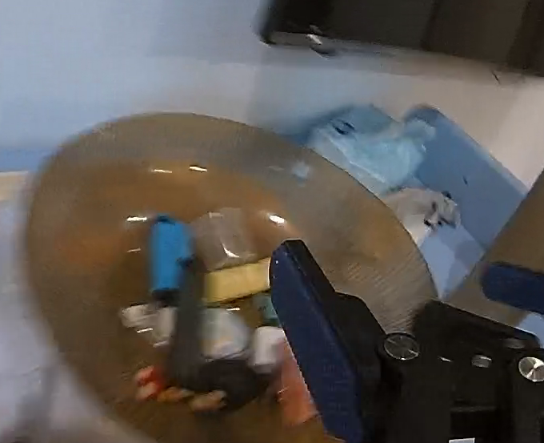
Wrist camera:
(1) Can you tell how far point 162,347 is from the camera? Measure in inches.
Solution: 11.0 in
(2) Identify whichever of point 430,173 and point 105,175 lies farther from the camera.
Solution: Point 430,173
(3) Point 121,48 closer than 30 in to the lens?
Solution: Yes
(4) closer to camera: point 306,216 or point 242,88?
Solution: Point 306,216
